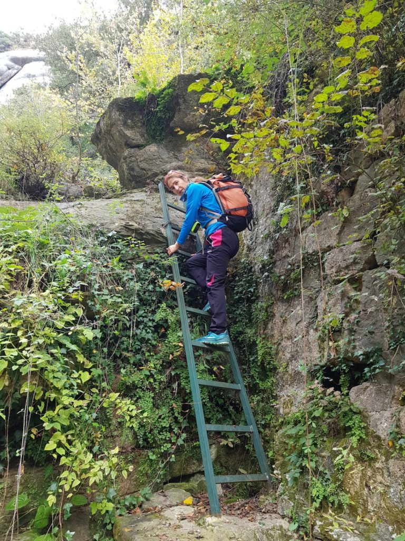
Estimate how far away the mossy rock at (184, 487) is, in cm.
344.1
